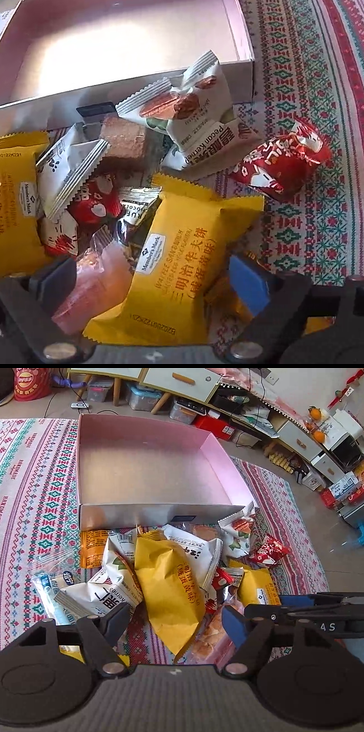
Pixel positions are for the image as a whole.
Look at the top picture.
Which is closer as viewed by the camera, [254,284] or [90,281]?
[254,284]

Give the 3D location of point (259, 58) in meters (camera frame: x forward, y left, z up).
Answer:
(0.266, -0.072, 0.112)

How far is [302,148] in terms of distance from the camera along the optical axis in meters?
0.188

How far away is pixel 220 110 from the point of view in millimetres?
204

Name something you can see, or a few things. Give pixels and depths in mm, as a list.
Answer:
- snacks (112,203): 197 mm

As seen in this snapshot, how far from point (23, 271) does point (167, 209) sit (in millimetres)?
106

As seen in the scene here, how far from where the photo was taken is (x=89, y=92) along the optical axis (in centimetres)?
22.4

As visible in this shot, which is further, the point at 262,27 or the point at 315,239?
the point at 262,27

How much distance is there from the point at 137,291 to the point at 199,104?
0.384 ft

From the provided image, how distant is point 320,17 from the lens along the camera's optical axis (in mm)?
279

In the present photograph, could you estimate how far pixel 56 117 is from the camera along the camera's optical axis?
0.825ft

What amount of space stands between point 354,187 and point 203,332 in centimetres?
14.5

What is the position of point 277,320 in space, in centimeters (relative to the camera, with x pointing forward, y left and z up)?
(6.8, -2.3, -3.3)

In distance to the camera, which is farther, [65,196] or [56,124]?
[56,124]

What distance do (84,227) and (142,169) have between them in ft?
0.197

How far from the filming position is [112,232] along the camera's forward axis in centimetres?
19.2

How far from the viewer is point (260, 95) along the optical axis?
0.248 m

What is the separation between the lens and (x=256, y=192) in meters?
0.214
